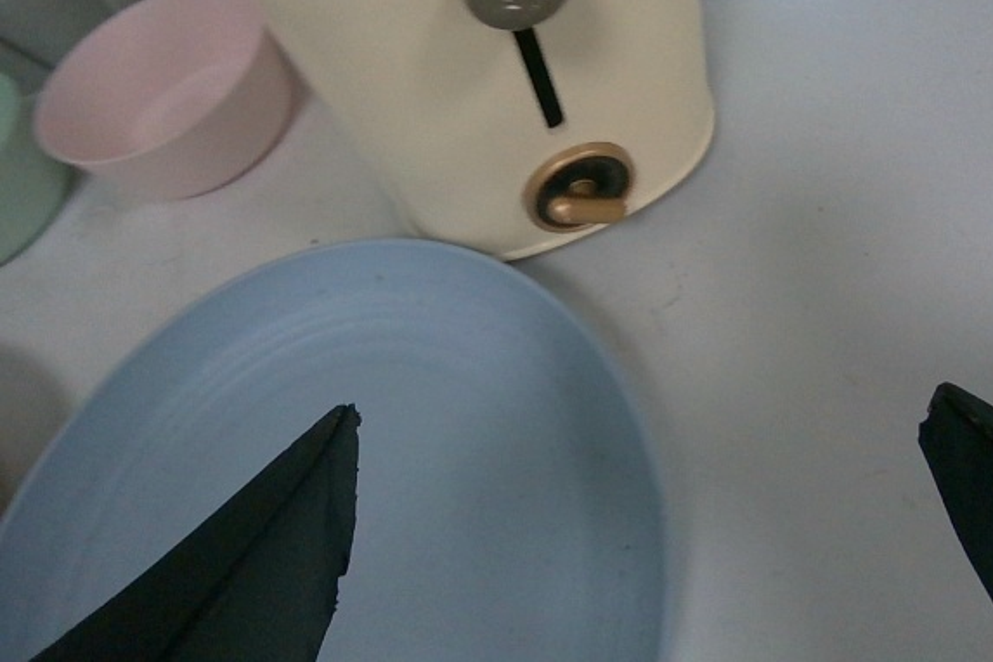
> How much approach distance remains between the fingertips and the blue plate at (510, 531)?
~6.7 centimetres
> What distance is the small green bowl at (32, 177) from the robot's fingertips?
~36.1 centimetres
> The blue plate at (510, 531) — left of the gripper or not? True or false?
true
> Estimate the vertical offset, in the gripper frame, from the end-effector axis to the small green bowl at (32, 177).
down by 6.6 centimetres
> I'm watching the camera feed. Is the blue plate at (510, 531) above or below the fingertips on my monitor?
below
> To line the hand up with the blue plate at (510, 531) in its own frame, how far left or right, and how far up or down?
left by 2.2 centimetres, then down by 11.3 centimetres
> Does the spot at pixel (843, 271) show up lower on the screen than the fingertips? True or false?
false
